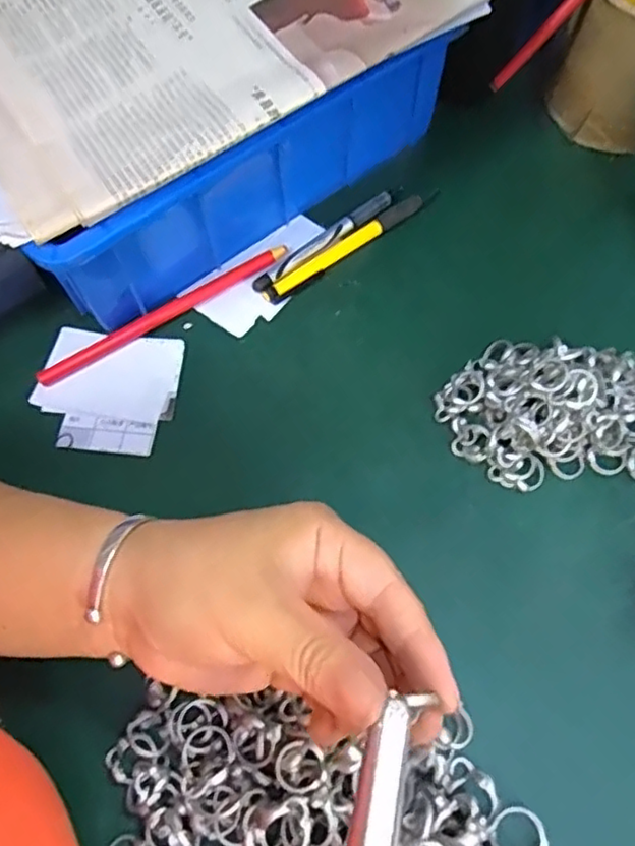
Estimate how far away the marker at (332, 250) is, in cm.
40.2
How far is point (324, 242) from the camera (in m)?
0.40
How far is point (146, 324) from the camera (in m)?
0.38
